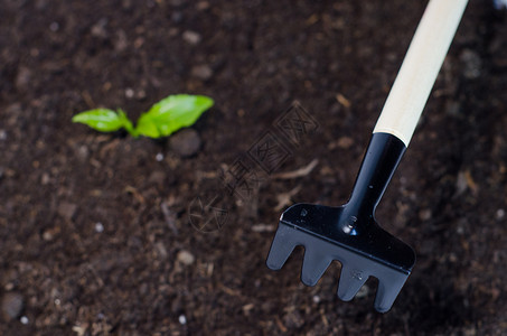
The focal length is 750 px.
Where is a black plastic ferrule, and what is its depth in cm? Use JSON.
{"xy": [373, 178], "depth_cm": 26.5}
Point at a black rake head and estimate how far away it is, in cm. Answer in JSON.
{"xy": [344, 249], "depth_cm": 26.5}
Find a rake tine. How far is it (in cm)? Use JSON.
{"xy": [313, 266], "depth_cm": 26.7}
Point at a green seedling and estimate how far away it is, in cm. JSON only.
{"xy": [150, 119], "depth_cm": 34.3}
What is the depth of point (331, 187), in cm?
34.3
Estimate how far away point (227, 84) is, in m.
0.37
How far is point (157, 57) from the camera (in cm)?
37.8
